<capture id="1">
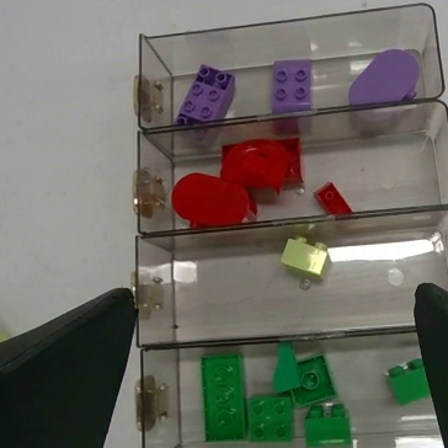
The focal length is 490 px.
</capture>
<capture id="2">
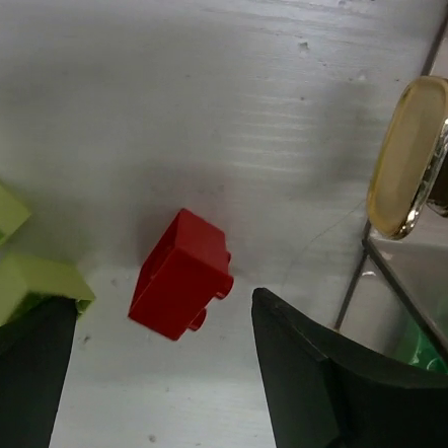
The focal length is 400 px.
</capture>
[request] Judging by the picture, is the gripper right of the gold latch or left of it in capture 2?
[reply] Left
